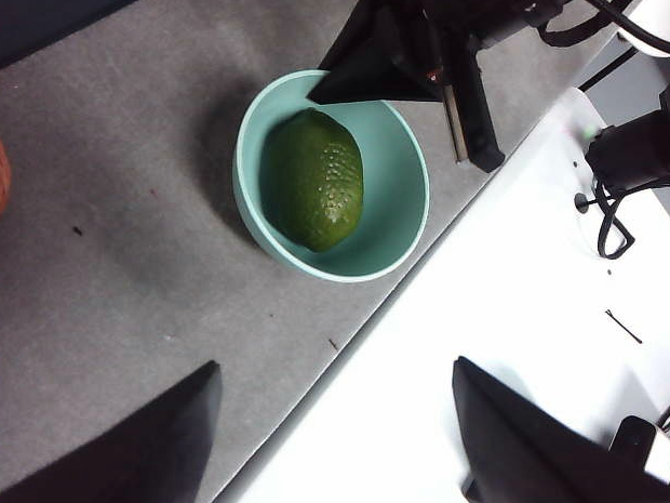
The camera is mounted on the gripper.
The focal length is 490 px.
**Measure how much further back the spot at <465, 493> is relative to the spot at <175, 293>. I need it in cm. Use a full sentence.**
The offset in depth of the spot at <465, 493> relative to the spot at <175, 293> is 6.8 cm.

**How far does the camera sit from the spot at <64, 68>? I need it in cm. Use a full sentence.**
The distance from the camera to the spot at <64, 68> is 26.5 cm.

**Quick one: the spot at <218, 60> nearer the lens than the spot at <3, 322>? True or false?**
False.

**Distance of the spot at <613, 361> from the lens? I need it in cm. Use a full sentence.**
Looking through the camera, the spot at <613, 361> is about 44.0 cm away.

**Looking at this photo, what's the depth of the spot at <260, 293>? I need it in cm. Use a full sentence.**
The camera's distance to the spot at <260, 293> comes out to 29.6 cm.

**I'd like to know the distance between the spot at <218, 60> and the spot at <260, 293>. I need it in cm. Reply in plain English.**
Straight-line distance, the spot at <218, 60> to the spot at <260, 293>: 14.8 cm.

